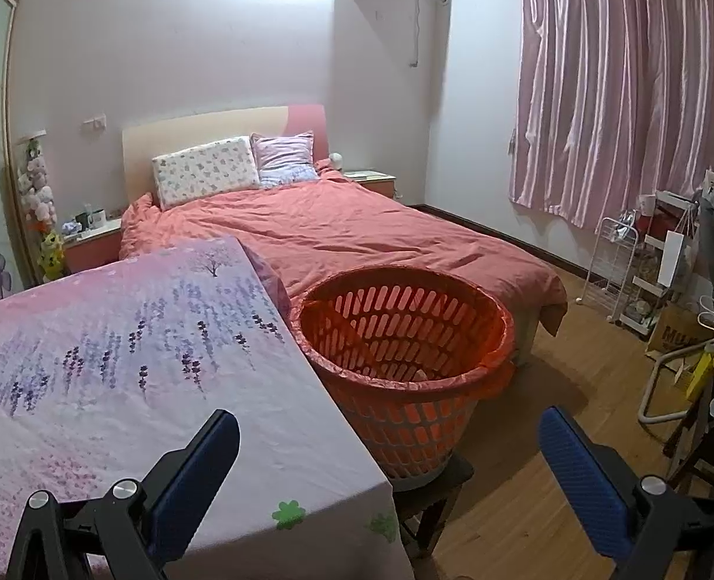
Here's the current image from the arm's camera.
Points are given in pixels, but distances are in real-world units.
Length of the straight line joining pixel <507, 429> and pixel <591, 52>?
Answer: 2.32 meters
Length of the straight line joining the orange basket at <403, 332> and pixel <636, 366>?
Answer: 1.48 meters
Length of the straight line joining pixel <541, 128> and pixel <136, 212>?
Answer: 2.61 meters
